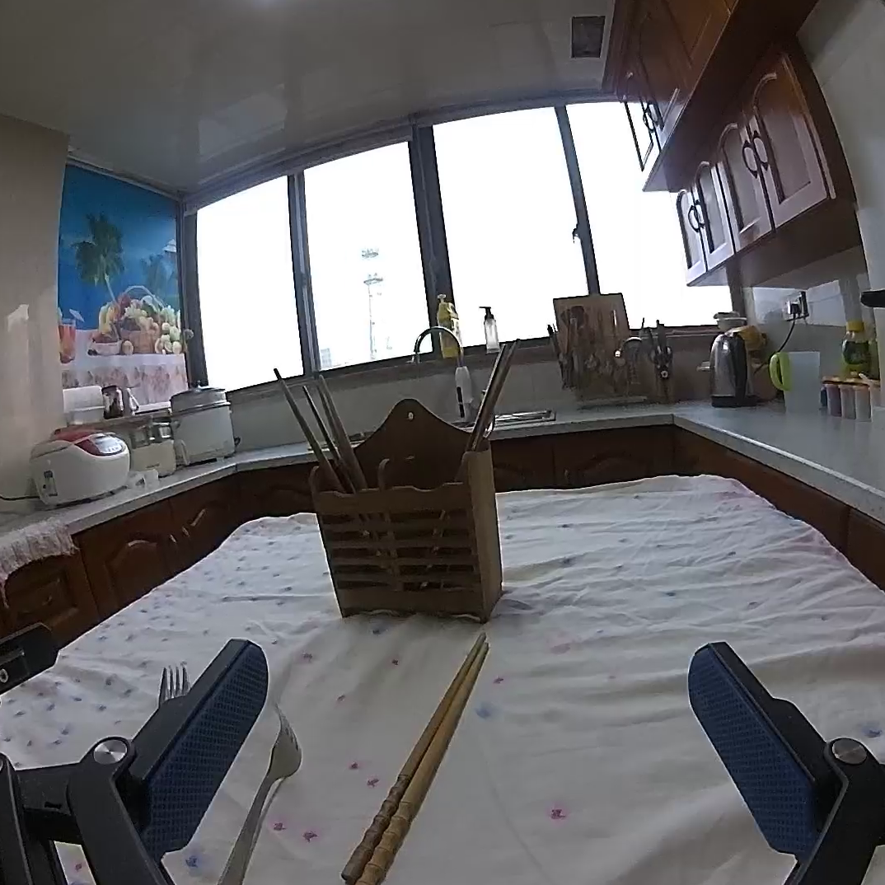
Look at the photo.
Looking at a transparency of this image from the side where it reads correctly, is the kettle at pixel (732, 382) to the right or left?
Right
If a spotlight crossed the photo starting at the left edge, would it light the kettle after or before lighting the centre?
After
